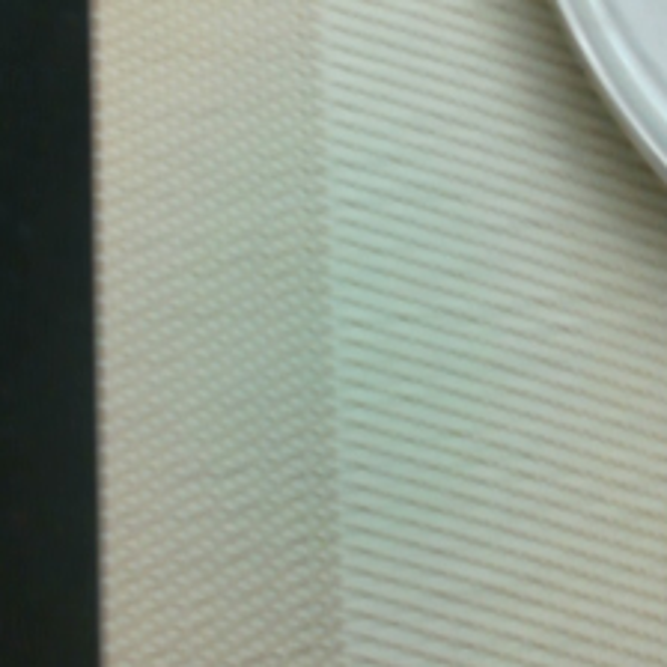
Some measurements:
Give the 3D distance separating the spot at pixel (58, 203) and the placemat at (373, 373). (Unit: centimeters) Digits only.
6.2
Find the distance between the spot at pixel (349, 513) and the camera. (Unit: centimeters) Digits only.
13.7
distance from camera to the placemat at (373, 373)? (Unit: centimeters) Digits only.
14.0
Give the depth of the spot at pixel (120, 543) relative to the camera. (Unit: centimeters) Digits only.
13.2
What depth would a depth sensor at the camera report for the spot at pixel (489, 513)? (Unit: centimeters) Digits only.
13.9
Does the spot at pixel (58, 203) fall at a range of less than 30 centimetres from the camera? (Y/N)
Y
Checking: how far is the spot at pixel (361, 58) from my camera right now? (Unit: centimeters) Digits only.
14.5
